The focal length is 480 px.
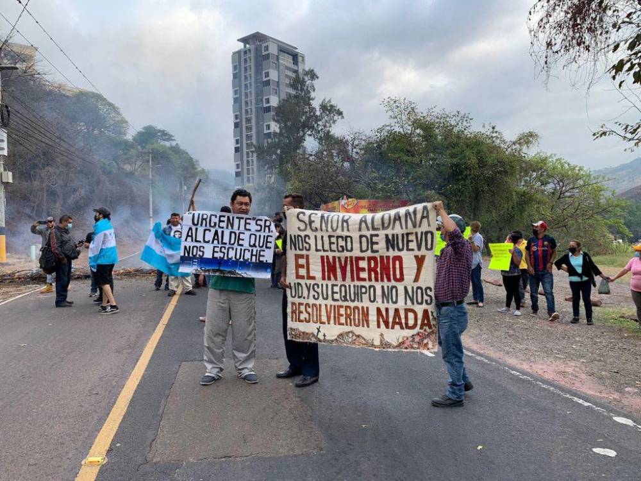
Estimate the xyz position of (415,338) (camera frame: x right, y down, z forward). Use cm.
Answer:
(84, 87, 423)

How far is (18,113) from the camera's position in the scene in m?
30.8

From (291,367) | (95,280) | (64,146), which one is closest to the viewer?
(291,367)

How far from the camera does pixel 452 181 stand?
22.2 m

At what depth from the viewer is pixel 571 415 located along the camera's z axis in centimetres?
441

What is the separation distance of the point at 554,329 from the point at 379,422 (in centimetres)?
566

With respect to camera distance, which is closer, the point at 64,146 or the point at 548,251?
the point at 548,251

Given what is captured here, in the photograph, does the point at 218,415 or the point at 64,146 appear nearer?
the point at 218,415

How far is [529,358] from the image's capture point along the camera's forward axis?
6574 millimetres

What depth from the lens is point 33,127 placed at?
111 feet

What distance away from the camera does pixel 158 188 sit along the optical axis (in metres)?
68.2

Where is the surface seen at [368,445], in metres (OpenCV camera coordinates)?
(0.37, 1.57, 3.69)

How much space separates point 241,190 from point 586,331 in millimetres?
6744

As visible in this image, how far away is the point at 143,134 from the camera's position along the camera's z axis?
78.9m

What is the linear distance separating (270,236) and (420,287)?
5.86ft

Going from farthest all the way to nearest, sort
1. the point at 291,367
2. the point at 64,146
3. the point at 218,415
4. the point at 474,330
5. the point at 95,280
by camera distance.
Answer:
the point at 64,146, the point at 95,280, the point at 474,330, the point at 291,367, the point at 218,415

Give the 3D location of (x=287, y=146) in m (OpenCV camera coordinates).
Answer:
(-3.46, -9.84, 50.38)

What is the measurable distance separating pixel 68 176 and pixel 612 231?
45.6 m

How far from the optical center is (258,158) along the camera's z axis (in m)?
53.1

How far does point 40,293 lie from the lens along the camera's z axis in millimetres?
11898

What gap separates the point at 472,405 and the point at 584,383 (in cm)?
186

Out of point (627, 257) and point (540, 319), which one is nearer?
point (540, 319)

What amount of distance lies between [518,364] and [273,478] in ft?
13.8
